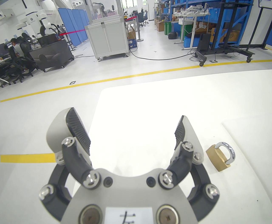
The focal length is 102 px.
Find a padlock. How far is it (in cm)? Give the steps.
Pixel: (218, 158)
Edges: (216, 144), (228, 167)
Span in pixels = sqrt((228 - 216)**2 + (167 - 144)**2) = 26 px
Real span ~ 4.5 cm
Depth = focal length * real span / span in pixels = 102 * 4.5 / 26 = 17.7 cm
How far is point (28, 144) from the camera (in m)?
1.224
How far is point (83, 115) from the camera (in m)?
1.431
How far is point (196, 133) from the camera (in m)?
0.255
